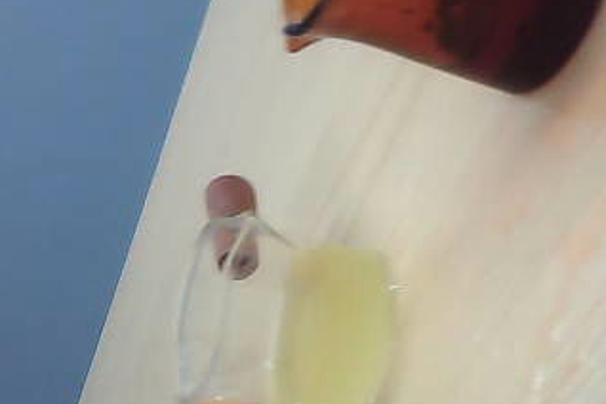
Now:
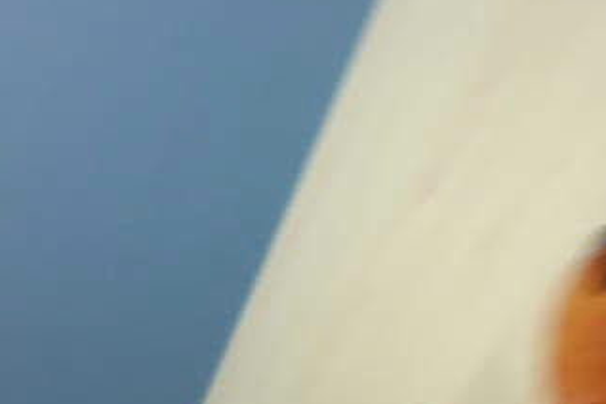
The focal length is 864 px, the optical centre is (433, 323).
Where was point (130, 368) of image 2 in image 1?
[83, 353]
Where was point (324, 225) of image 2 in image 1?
[210, 93]
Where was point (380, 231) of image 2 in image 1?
[250, 71]
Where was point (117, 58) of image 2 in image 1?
[66, 18]
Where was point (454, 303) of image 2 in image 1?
[301, 105]
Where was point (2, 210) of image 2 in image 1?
out of view
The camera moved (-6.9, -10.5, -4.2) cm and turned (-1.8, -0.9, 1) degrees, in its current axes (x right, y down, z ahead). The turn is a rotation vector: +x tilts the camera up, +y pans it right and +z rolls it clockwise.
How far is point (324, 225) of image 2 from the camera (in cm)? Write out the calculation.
Match in image 1: (210, 93)
Lens distortion: small
Without the rotation = (210, 93) rotated by (1.8, 0.9, -1) degrees = (218, 69)
Disparity in y = 69 - 225 = -156 px
Pixels from centre = 69 - 323 = -254 px
Depth = (focal length × move down - pixels from centre × move ahead) / disparity = (864 × (-10.5) - (-254) × (-4.2)) / (-156) = (-9072 - 1066.8) / (-156) = -10138.8 / (-156) = 65.0 cm
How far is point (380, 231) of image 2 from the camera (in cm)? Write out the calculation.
Match in image 1: (250, 71)
Lens distortion: small
Without the rotation = (250, 71) rotated by (1.8, 0.9, -1) degrees = (258, 45)
Disparity in y = 45 - 231 = -186 px
Pixels from centre = 45 - 323 = -278 px
Depth = (focal length × move down - pixels from centre × move ahead) / disparity = (864 × (-10.5) - (-278) × (-4.2)) / (-186) = (-9072 - 1167.6) / (-186) = -10239.6 / (-186) = 55.1 cm
